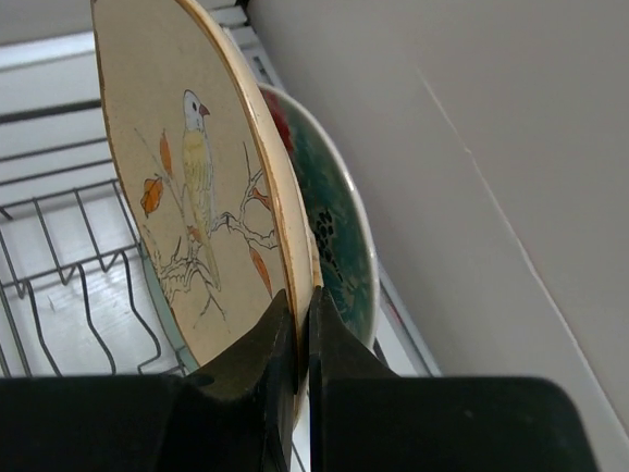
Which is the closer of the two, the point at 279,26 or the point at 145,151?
The point at 145,151, I think.
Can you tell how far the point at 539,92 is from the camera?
Around 28.6 cm.
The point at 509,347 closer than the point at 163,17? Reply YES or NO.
NO.
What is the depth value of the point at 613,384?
I'd say 32.7 cm.
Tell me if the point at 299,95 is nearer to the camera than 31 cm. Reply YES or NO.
NO.
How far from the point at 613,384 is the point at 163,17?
Estimated: 38.7 cm.
